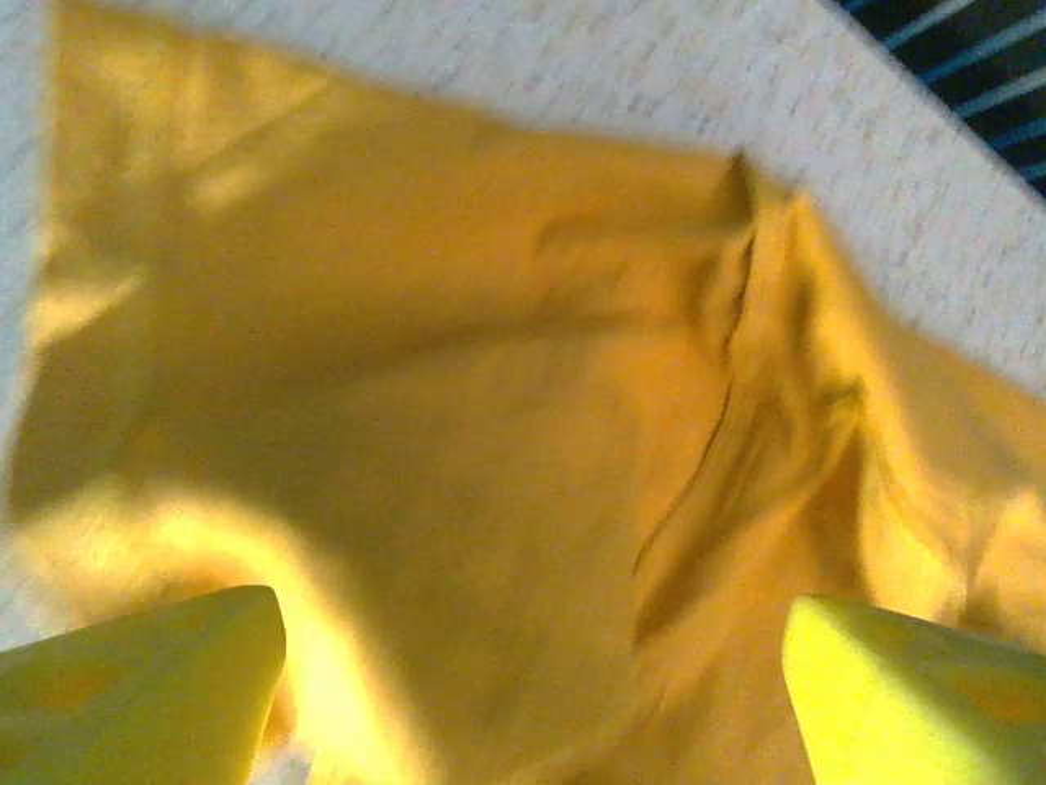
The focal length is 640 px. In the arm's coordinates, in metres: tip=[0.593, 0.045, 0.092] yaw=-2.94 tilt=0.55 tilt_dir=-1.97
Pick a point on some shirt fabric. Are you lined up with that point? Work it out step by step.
Shirt fabric: pixel (491, 409)
Going straight down, the gripper lands at: (456, 539)
Offset right in the image ≈ 0.011 m
Offset up in the image ≈ 0.028 m
Image right, in the arm's axes = (cos(yaw), sin(yaw)) = (cos(-2.94), sin(-2.94)) = (-0.980, -0.200)
Image up, in the arm's axes = (-sin(yaw), cos(yaw)) = (0.200, -0.980)
Move = offset right × image right + offset up × image up = 0.011 × (-0.980, -0.200) + 0.028 × (0.200, -0.980) = (-0.005, -0.030) m
Target = tip + move = (0.593, 0.045) + (-0.005, -0.030) = (0.588, 0.015) m
Distance to move = √((-0.005)² + (-0.030)²) = 0.030 m
Lined up (within 0.02 m)? 0.030 ≥ 0.02, so no
